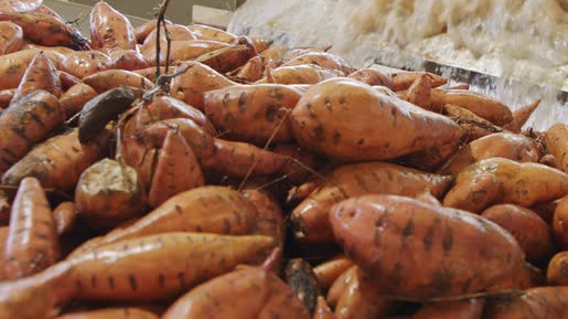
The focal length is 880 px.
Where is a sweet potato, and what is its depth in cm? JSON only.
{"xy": [425, 247], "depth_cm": 78.1}
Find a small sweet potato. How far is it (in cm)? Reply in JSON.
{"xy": [506, 184], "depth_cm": 93.9}
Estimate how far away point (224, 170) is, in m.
0.907
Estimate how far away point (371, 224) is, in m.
0.791
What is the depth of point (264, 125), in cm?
94.0
